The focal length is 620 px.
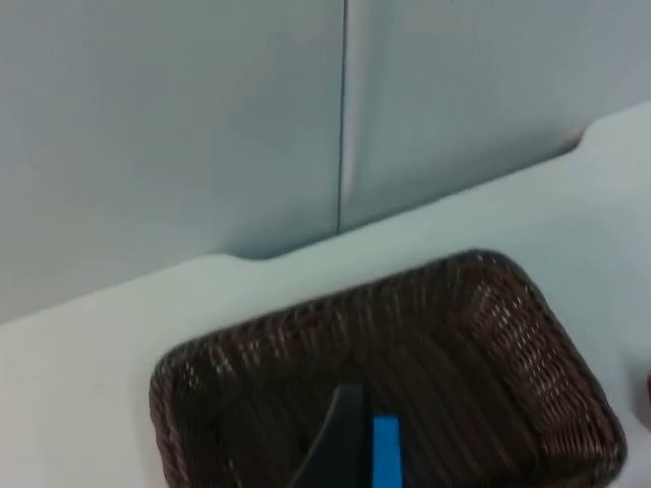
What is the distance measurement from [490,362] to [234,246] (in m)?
0.25

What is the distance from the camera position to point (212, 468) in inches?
17.25

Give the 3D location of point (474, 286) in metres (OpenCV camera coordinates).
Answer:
(0.116, 0.025, 0.498)

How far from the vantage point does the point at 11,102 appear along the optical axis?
1.192ft

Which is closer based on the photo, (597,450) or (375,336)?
(597,450)

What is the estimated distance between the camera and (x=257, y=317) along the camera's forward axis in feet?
1.50

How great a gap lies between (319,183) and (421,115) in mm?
106

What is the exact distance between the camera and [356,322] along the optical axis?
48.3 cm

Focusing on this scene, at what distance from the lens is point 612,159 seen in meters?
0.64

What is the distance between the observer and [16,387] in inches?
19.80

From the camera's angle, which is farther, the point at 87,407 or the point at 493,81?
the point at 493,81

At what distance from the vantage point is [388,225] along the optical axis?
0.59m

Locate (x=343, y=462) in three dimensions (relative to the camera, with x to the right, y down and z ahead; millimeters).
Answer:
(2, 29, 88)

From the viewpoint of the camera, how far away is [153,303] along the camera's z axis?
0.54 m

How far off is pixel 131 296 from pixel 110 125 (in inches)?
7.39

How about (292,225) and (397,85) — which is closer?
(397,85)

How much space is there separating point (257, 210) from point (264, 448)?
8.02 inches
